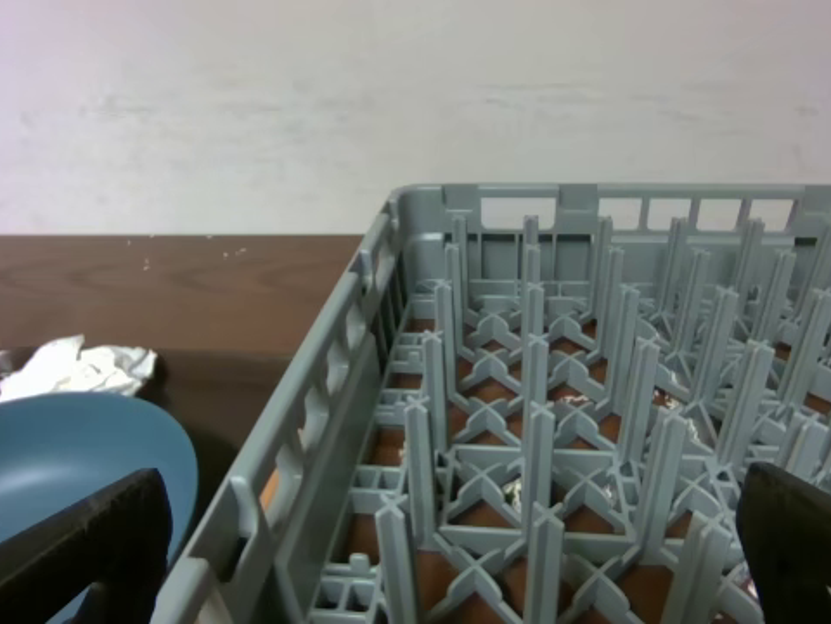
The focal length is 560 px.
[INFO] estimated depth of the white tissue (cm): 38.3
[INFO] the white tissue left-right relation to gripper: left
